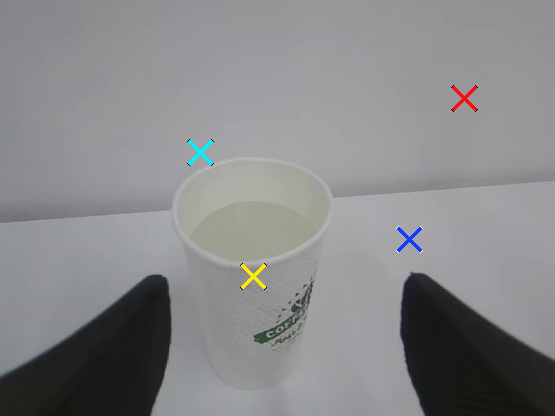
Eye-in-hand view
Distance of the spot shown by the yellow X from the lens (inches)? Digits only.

7.1

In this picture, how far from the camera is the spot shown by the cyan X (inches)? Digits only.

15.3

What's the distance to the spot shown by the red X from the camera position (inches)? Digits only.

15.8

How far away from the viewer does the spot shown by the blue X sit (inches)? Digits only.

14.6

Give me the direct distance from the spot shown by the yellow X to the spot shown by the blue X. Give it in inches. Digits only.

9.0

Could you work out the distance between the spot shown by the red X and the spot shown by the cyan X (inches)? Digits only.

9.9

